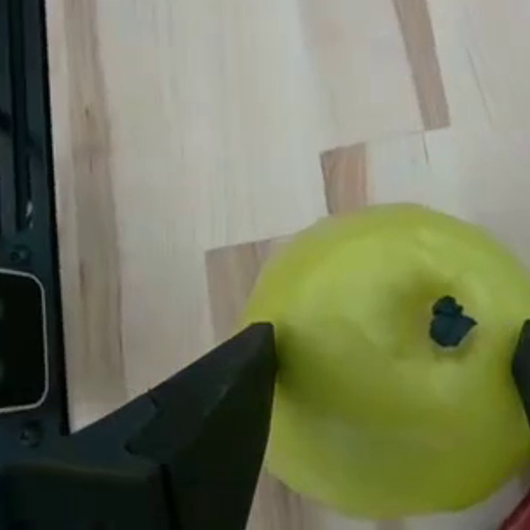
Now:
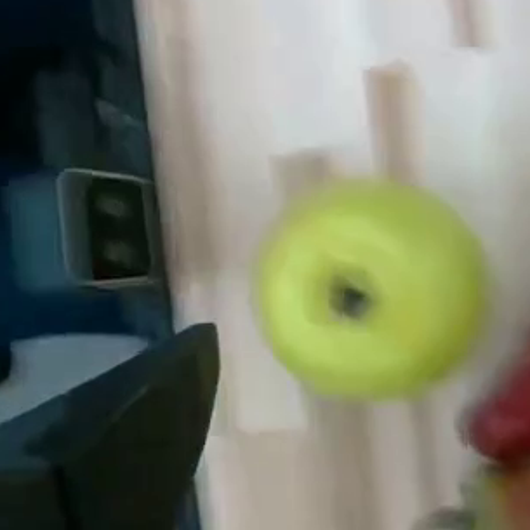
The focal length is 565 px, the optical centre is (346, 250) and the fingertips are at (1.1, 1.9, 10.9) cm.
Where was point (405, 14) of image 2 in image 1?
[365, 87]
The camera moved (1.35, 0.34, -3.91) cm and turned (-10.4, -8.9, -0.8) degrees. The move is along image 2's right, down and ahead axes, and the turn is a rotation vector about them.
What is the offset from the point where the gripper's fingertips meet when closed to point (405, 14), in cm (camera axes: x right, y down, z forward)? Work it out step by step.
Match in image 1: (365, 87)
Lens distortion: small
With the camera's turn undone = (365, 87) rotated by (10.4, 8.9, 0.8) degrees = (462, -35)
Parallax in x = 462 − 405 = 57 px
Pixels from centre = 462 − 346 = 116 px
Depth = (focal length × move right − pixels from centre × move ahead) / parallax = (565 × 1.35 − 116 × (-3.91)) / 57 = (762.75 − (-453.56)) / 57 = 1216.31 / 57 = 21.3 cm
Right of the camera = (x − centre x) × depth / focal length = (405 − 346) × 21.3 / 565 = 2.2 cm
Down from the camera = (y − centre y) × depth / focal length = (14 − 250) × 21.3 / 565 = -8.9 cm
Offset = (right, down, depth) − fingertips = (2.2, -8.9, 21.3) − (1.1, 1.9, 10.9) = (1.1, -10.8, 10.4) cm
Between the fingers? no
